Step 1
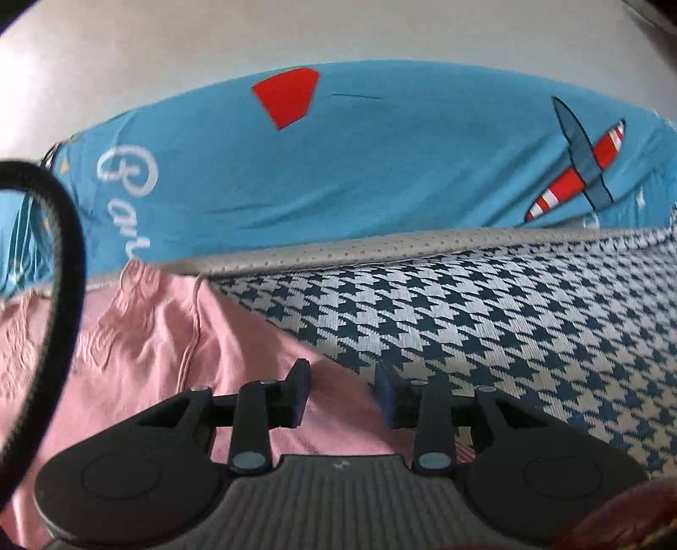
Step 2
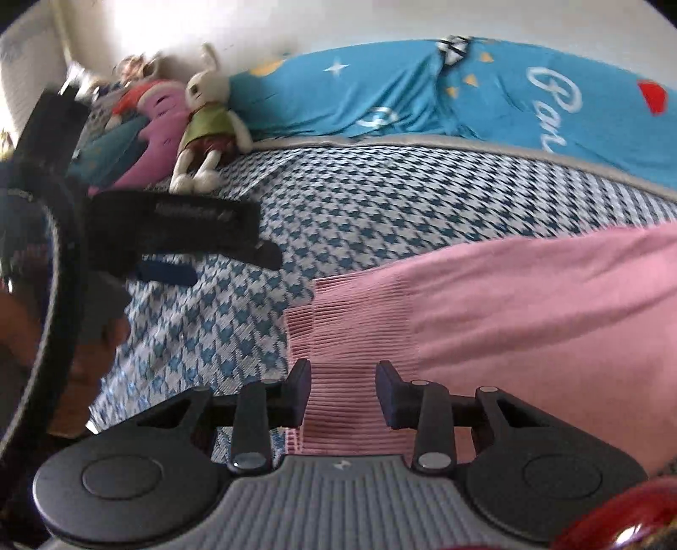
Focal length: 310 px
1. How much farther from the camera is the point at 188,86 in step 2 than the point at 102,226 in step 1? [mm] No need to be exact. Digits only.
235
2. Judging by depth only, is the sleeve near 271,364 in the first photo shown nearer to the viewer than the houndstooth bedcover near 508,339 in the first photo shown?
Yes.
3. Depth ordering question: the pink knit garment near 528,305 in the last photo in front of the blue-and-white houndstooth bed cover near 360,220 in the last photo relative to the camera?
Yes.
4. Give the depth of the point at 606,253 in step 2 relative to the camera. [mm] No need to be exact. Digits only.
199
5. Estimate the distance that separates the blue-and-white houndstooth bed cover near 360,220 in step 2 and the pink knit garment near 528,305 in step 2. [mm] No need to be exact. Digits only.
179
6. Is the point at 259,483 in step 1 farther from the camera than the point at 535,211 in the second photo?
No.
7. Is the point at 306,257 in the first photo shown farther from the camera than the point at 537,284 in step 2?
Yes.
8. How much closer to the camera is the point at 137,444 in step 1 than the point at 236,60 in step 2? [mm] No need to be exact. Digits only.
542
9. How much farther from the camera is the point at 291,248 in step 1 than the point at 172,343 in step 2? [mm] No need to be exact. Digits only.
38
